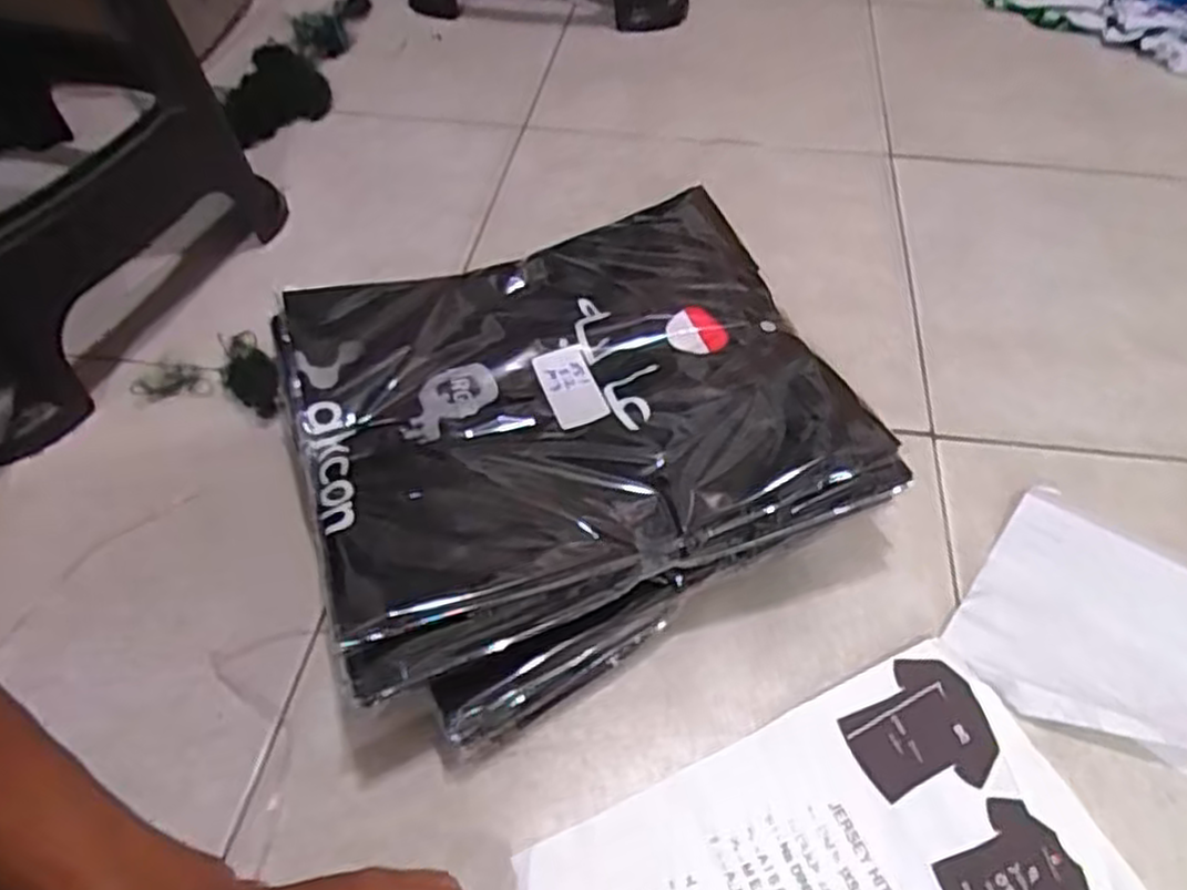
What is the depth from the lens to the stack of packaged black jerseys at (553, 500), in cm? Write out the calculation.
Edges: (323, 588), (900, 443)
Actual size across the line of sight ≈ 40.2 cm
Size in the image = √((900 - 323)² + (588 - 443)²) = 595 px
Focal length ≈ 840 px
Depth = focal length · actual size / size in the image = 840 · 40.2 / 595 = 56.8 cm
